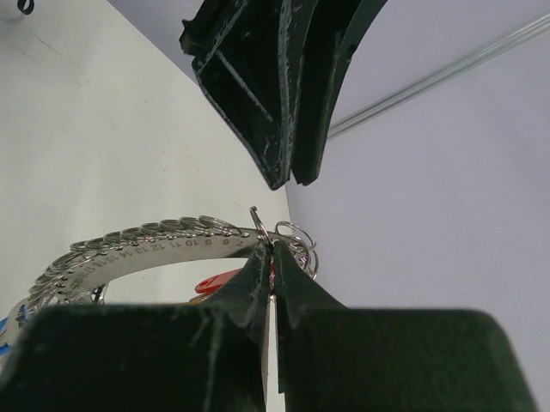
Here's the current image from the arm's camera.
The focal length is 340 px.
How far off is point 238,93 from whoever took this picture? Round it. Reply in plain English.
=> The camera sees point 238,93 at a depth of 19 cm.
How far off is point 392,130 from whoever took this picture? Round it. Reply in plain English.
=> The camera sees point 392,130 at a depth of 89 cm.
How far off is point 58,99 from whoever took this picture? Round it. Reply in plain English.
=> The camera sees point 58,99 at a depth of 42 cm.
How far off is point 421,135 from whoever took this picture? Round it. Reply in plain English.
=> The camera sees point 421,135 at a depth of 83 cm.
How far off is point 146,40 from whoever took this picture? Round it. Reply in plain English.
=> The camera sees point 146,40 at a depth of 65 cm.
How far off is point 94,168 from whoever took this picture? Round it. Reply in plain English.
=> The camera sees point 94,168 at a depth of 43 cm.
